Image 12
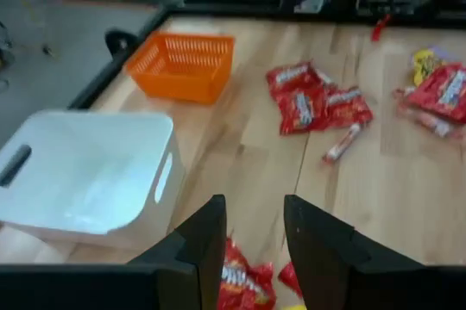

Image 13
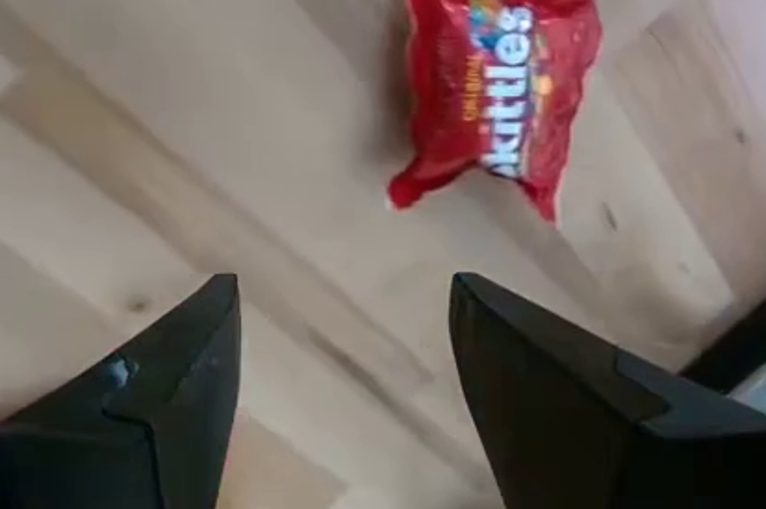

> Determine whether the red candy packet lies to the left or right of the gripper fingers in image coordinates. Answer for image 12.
right
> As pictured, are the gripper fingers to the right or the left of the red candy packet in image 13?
left
